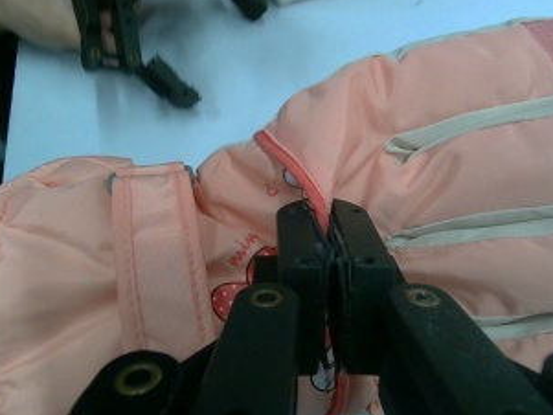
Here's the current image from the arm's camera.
shallower of the point at (155, 254) and the point at (544, 109)	The point at (155, 254).
measured depth of the point at (535, 166)	5.1 inches.
measured depth of the point at (203, 19)	12.6 inches.
